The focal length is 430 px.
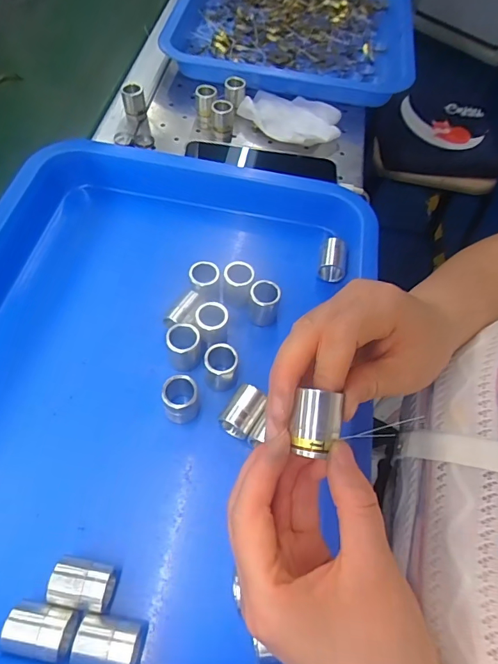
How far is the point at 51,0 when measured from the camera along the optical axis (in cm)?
68.5

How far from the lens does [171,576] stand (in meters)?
0.251

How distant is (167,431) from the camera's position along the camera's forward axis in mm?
296

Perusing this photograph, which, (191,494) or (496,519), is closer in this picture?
(496,519)

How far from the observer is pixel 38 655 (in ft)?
0.699

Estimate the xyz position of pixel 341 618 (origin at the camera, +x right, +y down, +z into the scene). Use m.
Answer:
(0.035, 0.108, 0.164)

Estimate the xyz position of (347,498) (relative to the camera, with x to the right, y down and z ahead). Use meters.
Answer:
(0.041, 0.070, 0.181)

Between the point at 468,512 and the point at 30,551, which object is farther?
the point at 30,551

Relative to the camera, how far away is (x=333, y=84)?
510mm

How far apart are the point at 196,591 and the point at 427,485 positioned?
146 millimetres

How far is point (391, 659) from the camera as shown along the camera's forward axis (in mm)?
160

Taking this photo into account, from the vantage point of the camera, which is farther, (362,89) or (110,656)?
(362,89)

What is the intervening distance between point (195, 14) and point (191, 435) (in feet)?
1.830

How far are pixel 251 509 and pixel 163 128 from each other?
442 mm

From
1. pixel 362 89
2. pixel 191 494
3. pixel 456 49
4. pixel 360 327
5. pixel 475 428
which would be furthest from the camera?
pixel 456 49

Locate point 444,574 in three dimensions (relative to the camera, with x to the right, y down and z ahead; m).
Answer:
(0.097, 0.121, 0.216)

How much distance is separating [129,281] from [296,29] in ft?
1.449

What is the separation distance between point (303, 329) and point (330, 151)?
34.3 centimetres

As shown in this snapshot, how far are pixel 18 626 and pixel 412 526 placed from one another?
0.214 metres

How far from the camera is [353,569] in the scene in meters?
0.171

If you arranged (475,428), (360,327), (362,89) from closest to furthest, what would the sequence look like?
(360,327) < (475,428) < (362,89)

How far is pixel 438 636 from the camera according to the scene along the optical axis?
20.9 centimetres

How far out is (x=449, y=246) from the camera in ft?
5.072
